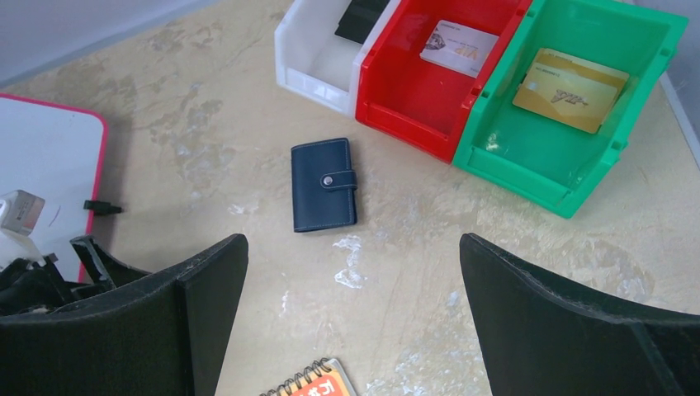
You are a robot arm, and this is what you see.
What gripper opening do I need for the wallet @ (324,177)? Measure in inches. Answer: Somewhere near 3.1in.
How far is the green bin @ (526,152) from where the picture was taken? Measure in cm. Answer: 37.3cm, roughly.
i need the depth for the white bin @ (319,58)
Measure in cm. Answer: I'd say 47.4cm.
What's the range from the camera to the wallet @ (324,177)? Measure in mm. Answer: Depth: 409mm.
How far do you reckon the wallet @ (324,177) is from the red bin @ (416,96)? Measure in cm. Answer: ~14.4cm
